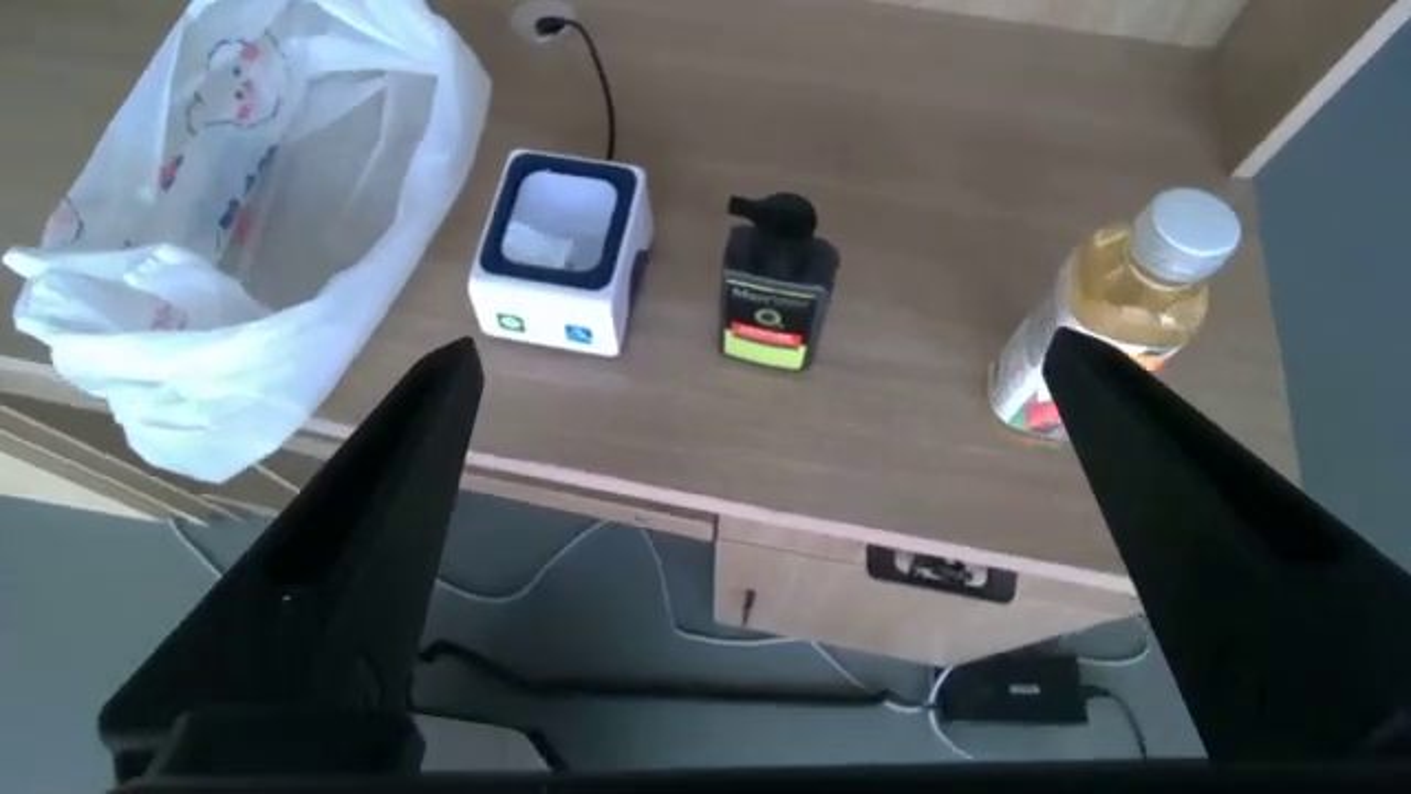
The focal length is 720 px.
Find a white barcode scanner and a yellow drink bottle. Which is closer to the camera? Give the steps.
White barcode scanner: pixel (563, 250), depth ≈ 43.2 cm
Yellow drink bottle: pixel (1114, 320), depth ≈ 33.3 cm
Compare the depths: 33.3 < 43.2
Closer to the camera: yellow drink bottle
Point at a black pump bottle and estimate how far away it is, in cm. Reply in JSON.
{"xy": [772, 283], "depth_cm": 38.2}
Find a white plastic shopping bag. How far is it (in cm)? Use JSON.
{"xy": [243, 199], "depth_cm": 49.9}
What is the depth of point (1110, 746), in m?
1.021
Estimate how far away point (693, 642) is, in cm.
103.1
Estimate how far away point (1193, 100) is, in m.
0.561
